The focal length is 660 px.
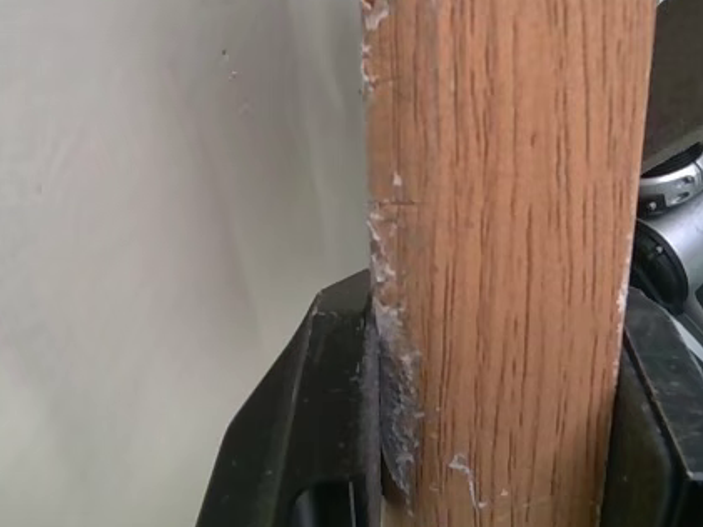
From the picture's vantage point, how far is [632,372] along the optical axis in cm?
6.8

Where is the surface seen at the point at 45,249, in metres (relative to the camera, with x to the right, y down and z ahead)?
(-0.048, -0.002, 0.109)

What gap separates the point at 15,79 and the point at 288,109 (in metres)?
0.082

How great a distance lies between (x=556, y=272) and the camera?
0.211ft

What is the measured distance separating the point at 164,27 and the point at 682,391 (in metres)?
0.118

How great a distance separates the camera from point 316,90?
19.1 cm

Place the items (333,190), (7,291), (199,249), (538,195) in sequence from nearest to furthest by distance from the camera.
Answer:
(538,195)
(7,291)
(199,249)
(333,190)

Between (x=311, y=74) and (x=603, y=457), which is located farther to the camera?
(x=311, y=74)

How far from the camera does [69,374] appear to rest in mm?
112

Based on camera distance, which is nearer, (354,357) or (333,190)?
(354,357)

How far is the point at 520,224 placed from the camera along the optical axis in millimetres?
63

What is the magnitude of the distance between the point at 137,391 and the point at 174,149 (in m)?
0.049

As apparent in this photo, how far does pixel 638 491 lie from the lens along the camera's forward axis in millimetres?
62

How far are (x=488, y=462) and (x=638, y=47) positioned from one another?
4.6 centimetres

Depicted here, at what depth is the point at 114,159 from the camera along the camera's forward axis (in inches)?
4.87

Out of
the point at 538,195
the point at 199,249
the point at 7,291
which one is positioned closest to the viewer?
the point at 538,195

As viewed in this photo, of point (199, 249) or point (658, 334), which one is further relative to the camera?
point (199, 249)

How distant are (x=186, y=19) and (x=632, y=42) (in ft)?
0.352

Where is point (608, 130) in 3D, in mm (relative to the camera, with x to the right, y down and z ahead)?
(25, -13, 62)

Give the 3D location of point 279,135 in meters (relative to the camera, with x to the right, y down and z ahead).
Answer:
(-0.018, -0.033, 0.173)

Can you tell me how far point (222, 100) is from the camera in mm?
153

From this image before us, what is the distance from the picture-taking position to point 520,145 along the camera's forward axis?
0.202 ft
